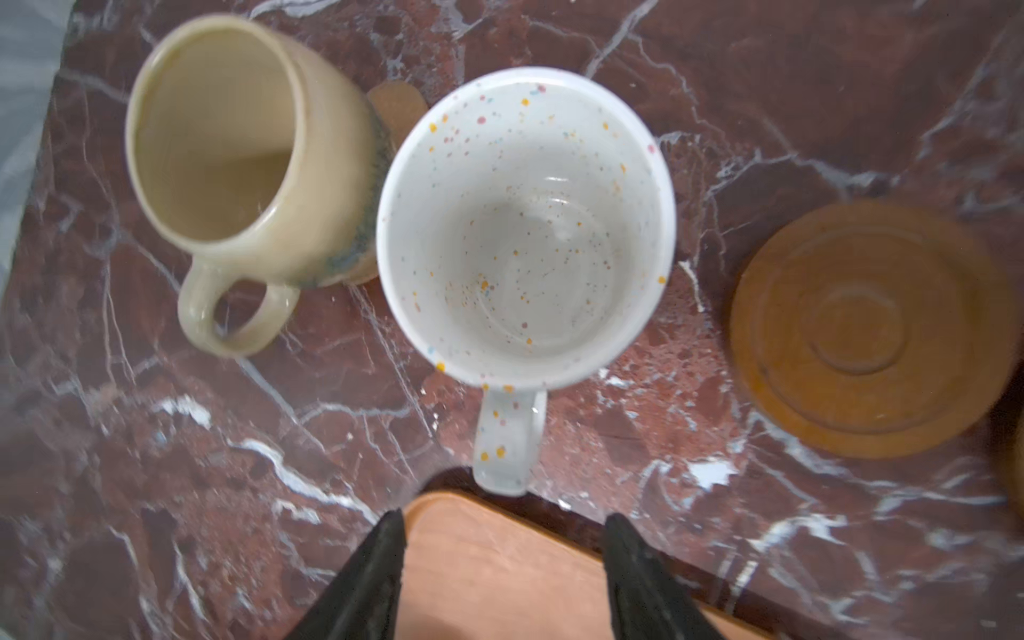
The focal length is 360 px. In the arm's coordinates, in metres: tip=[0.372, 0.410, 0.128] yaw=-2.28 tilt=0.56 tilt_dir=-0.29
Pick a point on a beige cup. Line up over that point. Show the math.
Beige cup: pixel (257, 143)
Where the gripper would land: (511, 493)
Error right in the image ≈ -0.147 m
Error up in the image ≈ 0.145 m
Image right, in the arm's axes = (cos(yaw), sin(yaw)) = (cos(-2.28), sin(-2.28)) = (-0.651, -0.759)
Image up, in the arm's axes = (-sin(yaw), cos(yaw)) = (0.759, -0.651)
Move = error right × image right + error up × image up = -0.147 × (-0.651, -0.759) + 0.145 × (0.759, -0.651) = (0.206, 0.017) m
Target = tip + move = (0.372, 0.410) + (0.206, 0.017) = (0.578, 0.427) m
Length of the move = √(0.206² + 0.017²) = 0.207 m
Lined up already (within 0.02 m)? 0.207 ≥ 0.02, so no
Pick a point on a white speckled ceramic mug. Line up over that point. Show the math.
White speckled ceramic mug: pixel (528, 214)
Where the gripper would land: (511, 493)
Error right in the image ≈ -0.008 m (measured in the arm's xy plane; from this camera angle, the point appears right of the landing spot)
Error up in the image ≈ 0.111 m
Image right, in the arm's axes = (cos(yaw), sin(yaw)) = (cos(-2.28), sin(-2.28)) = (-0.651, -0.759)
Image up, in the arm's axes = (-sin(yaw), cos(yaw)) = (0.759, -0.651)
Move = error right × image right + error up × image up = -0.008 × (-0.651, -0.759) + 0.111 × (0.759, -0.651) = (0.089, -0.066) m
Target = tip + move = (0.372, 0.410) + (0.089, -0.066) = (0.461, 0.344) m
Length of the move = √(0.089² + (-0.066)²) = 0.111 m
Lined up already (within 0.02 m)? 0.111 ≥ 0.02, so no
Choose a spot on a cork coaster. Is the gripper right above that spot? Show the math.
Cork coaster: pixel (876, 329)
Where the gripper would land: (511, 493)
Error right in the image ≈ 0.153 m
Error up in the image ≈ 0.050 m
Image right, in the arm's axes = (cos(yaw), sin(yaw)) = (cos(-2.28), sin(-2.28)) = (-0.651, -0.759)
Image up, in the arm's axes = (-sin(yaw), cos(yaw)) = (0.759, -0.651)
Move = error right × image right + error up × image up = 0.153 × (-0.651, -0.759) + 0.050 × (0.759, -0.651) = (-0.062, -0.149) m
Target = tip + move = (0.372, 0.410) + (-0.062, -0.149) = (0.310, 0.261) m
Length of the move = √((-0.062)² + (-0.149)²) = 0.161 m
Lined up (within 0.02 m)? 0.161 ≥ 0.02, so no
